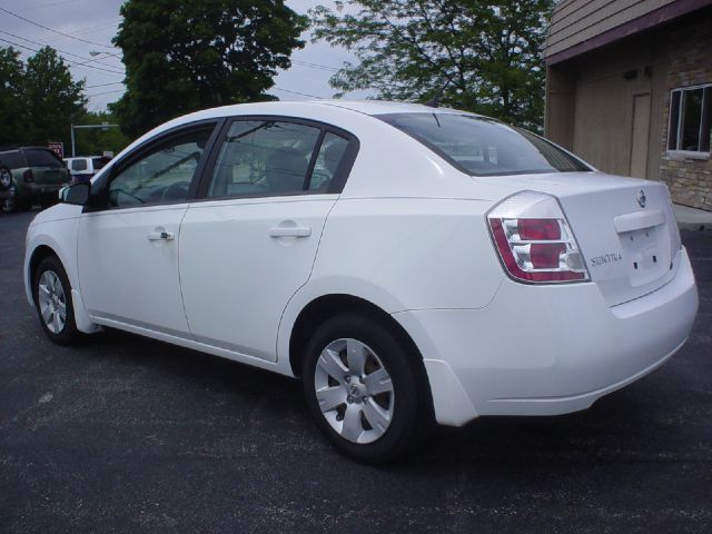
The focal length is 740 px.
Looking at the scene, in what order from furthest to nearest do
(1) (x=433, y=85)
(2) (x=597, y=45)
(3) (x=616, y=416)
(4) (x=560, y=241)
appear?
1. (1) (x=433, y=85)
2. (2) (x=597, y=45)
3. (3) (x=616, y=416)
4. (4) (x=560, y=241)

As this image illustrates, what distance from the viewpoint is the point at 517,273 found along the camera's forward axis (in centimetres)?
273

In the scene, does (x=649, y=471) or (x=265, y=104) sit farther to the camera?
(x=265, y=104)

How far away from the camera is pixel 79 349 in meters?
5.20

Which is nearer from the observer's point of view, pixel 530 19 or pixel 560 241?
pixel 560 241

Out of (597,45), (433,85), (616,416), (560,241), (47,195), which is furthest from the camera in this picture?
(433,85)

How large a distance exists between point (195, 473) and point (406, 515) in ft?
3.22

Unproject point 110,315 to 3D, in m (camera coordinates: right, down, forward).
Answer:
(-1.54, 0.30, 4.61)

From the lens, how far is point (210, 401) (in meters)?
4.13

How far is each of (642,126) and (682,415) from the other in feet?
42.3

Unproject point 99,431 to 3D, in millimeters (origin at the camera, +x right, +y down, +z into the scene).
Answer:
(-1291, 826, 3705)

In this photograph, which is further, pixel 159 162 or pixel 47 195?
pixel 47 195

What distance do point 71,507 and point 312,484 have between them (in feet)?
3.14

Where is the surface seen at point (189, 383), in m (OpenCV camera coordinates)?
(-1.01, 0.70, 4.45)

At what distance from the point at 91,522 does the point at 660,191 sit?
288 cm

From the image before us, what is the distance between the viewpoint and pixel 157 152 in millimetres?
4434

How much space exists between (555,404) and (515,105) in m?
21.1

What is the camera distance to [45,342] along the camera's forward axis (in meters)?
5.43

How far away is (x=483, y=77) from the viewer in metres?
22.2

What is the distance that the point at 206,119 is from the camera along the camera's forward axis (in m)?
4.15

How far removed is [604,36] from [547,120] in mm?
4566

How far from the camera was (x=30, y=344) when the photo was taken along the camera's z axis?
5.38 meters

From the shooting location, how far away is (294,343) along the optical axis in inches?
138
